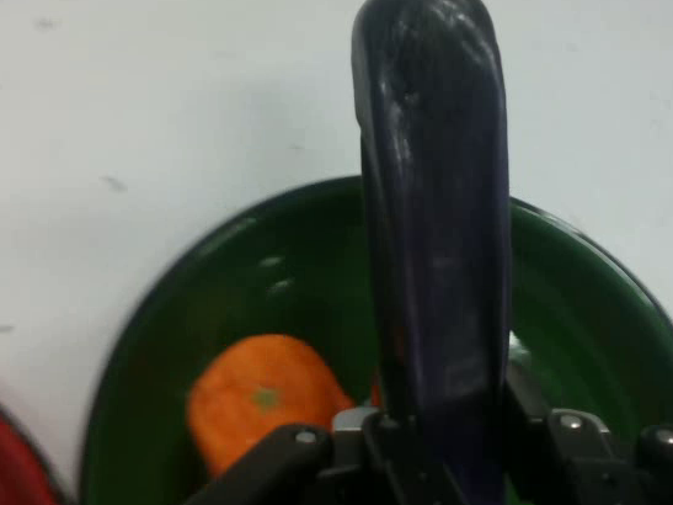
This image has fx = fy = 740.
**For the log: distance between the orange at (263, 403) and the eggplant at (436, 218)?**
~115 millimeters.

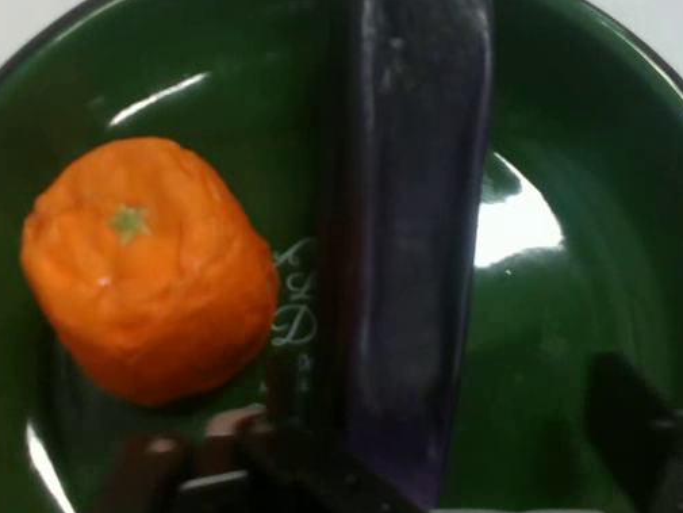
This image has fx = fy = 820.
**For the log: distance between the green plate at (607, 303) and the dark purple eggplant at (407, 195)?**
~74 millimeters.

